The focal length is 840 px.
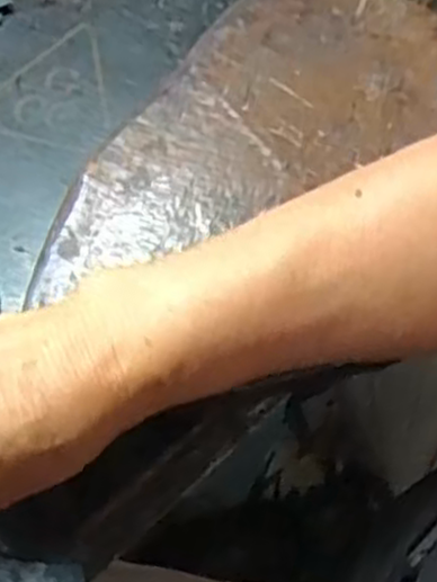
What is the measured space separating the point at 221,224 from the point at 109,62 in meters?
0.132

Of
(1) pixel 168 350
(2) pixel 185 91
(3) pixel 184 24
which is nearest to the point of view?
(1) pixel 168 350

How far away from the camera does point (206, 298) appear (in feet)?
0.972

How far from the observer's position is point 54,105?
17.85 inches

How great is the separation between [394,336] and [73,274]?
0.145 meters

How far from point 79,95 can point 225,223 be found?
120 millimetres

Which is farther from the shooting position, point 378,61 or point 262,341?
point 378,61

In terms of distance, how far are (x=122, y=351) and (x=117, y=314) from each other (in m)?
0.014

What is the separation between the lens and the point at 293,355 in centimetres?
31.0

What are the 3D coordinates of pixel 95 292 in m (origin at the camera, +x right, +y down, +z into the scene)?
(-0.045, 0.001, 0.304)

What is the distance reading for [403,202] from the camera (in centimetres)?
30.5

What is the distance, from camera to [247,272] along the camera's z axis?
0.300 meters

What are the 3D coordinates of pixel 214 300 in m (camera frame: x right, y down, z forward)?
(-0.002, 0.004, 0.296)

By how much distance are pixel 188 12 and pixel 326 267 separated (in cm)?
24.4

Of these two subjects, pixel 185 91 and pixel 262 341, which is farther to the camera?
pixel 185 91

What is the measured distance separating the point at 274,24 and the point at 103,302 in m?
0.227

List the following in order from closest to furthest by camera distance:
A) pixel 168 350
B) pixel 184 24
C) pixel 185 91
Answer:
pixel 168 350
pixel 185 91
pixel 184 24

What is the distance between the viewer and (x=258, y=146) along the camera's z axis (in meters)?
0.422

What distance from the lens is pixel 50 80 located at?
46.3cm

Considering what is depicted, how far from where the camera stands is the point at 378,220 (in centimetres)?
30.6

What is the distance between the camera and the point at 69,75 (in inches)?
18.32

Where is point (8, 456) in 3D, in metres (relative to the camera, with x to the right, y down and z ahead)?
(-0.072, 0.056, 0.277)

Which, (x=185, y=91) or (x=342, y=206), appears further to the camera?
(x=185, y=91)
